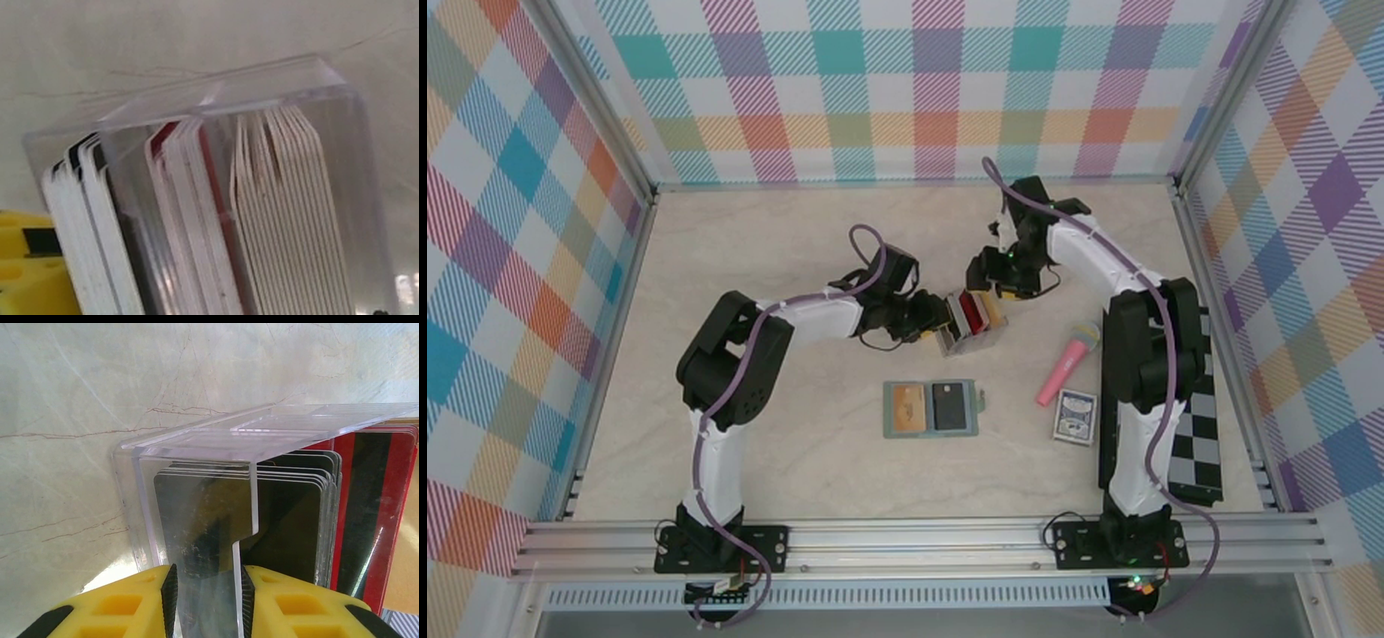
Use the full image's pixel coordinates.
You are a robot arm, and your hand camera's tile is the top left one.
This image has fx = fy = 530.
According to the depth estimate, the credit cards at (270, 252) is 4in from the camera.
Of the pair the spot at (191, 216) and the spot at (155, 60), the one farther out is the spot at (155, 60).
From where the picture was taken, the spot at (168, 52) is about 7in away.
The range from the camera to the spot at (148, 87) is 7in.
